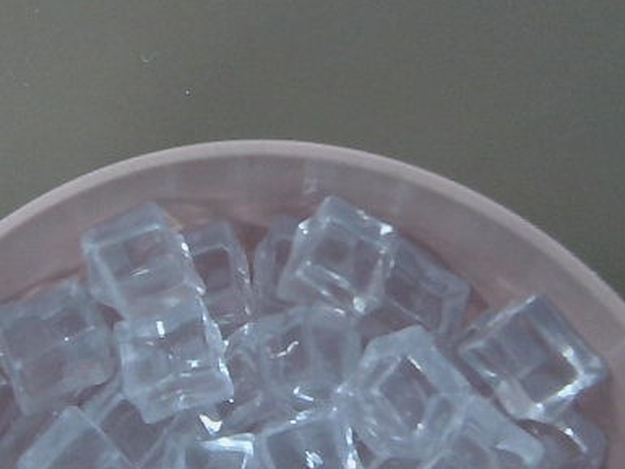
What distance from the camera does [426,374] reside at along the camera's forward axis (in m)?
0.19

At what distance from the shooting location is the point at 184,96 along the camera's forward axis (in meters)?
0.27

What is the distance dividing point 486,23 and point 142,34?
0.404ft

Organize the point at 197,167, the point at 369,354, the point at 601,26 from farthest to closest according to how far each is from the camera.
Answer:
the point at 601,26 > the point at 369,354 > the point at 197,167

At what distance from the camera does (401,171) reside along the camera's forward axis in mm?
173

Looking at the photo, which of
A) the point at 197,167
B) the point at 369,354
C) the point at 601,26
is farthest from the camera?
the point at 601,26

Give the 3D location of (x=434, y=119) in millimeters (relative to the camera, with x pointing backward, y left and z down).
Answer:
(-262, -42, -40)

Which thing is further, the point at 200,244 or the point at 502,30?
the point at 502,30

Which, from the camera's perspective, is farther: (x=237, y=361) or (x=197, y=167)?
(x=237, y=361)

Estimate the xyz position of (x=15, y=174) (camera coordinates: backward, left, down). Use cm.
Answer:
(-26.9, 10.8, -2.2)

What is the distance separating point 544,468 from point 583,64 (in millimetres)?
140

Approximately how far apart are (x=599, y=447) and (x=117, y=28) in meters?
0.21

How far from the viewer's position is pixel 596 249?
0.843 feet

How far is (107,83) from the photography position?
27.0 cm

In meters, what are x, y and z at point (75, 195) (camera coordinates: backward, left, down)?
(-0.169, 0.054, -0.009)

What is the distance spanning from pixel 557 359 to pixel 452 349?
0.03 metres

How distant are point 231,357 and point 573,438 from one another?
8.7 cm

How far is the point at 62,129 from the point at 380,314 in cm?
14.4

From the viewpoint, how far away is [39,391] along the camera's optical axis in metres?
0.20

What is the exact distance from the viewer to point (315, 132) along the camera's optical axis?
0.867 feet

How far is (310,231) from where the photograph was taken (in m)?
0.20

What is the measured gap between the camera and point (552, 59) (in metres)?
0.26

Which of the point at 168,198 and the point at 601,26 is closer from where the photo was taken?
the point at 168,198
